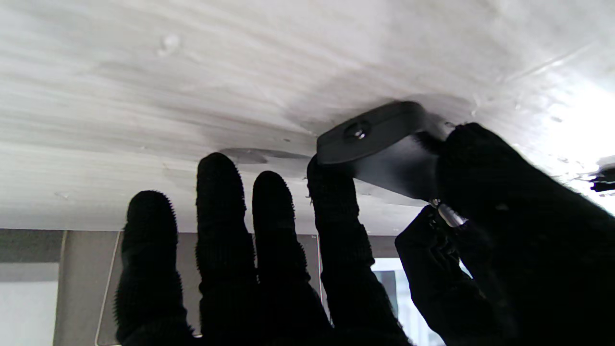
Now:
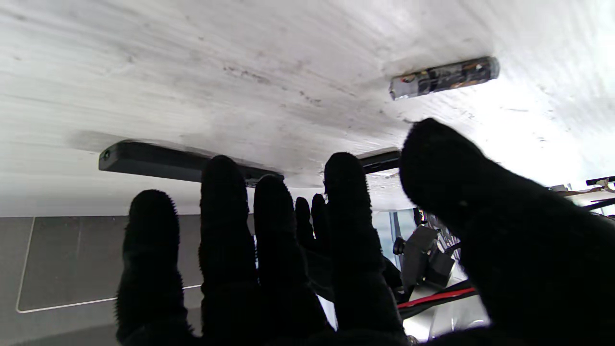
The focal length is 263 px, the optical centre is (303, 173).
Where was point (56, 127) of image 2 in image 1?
[298, 63]
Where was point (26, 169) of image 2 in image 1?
[162, 169]
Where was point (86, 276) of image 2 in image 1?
hidden
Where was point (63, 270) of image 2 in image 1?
hidden
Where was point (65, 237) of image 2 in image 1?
hidden
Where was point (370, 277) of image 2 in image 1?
on the gripper
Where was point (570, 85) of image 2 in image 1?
out of view
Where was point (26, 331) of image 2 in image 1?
out of view
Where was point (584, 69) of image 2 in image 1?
out of view
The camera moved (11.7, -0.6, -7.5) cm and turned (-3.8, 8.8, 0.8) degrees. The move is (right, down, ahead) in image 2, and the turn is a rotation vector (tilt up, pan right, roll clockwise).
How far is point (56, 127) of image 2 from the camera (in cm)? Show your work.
In image 1: (298, 63)
Lens distortion: small
Corrected for the turn = (298, 63) rotated by (3.8, -8.8, -0.8) degrees = (255, 40)
Shift in x = 255 - 56 = 199 px
Pixels from centre = 255 - 303 = -48 px
Depth = (focal length * move right - pixels from centre * move ahead) / shift = (263 * 11.7 - (-48) * (-7.5)) / 199 = (3077.1 - 360) / 199 = 2717.1 / 199 = 13.7 cm
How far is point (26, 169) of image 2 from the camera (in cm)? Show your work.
In image 1: (162, 169)
Lens distortion: too large to triangulate
Depth ≈ 19.0 cm
